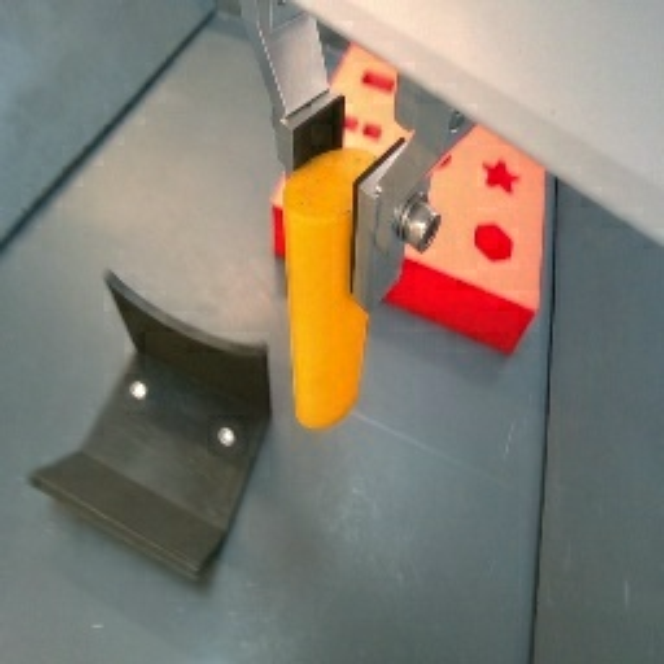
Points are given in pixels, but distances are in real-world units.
need distance the spot at <146, 309> to the spot at <478, 540>
About 26.5 cm.
Find the distance between the spot at <574, 156> and the spot at <330, 177>.
About 8.9 cm.
The spot at <592, 320> and the spot at <296, 190>: which one is nearer to the camera?
The spot at <296, 190>.
Which is the far one, the spot at <574, 156> or the spot at <330, 177>?
The spot at <330, 177>.
